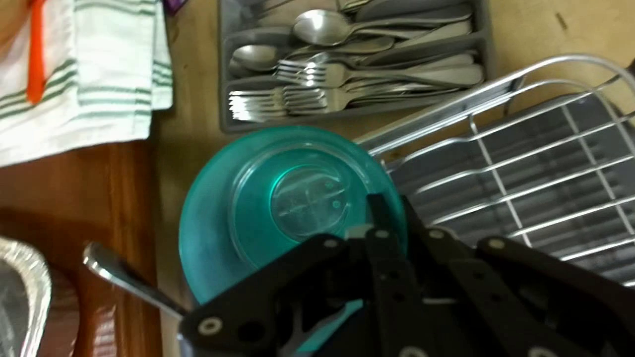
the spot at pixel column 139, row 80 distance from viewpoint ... 0.37 meters
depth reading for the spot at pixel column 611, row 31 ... 0.35 meters
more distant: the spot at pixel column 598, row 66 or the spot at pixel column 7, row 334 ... the spot at pixel column 598, row 66
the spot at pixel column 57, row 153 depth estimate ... 0.37 meters
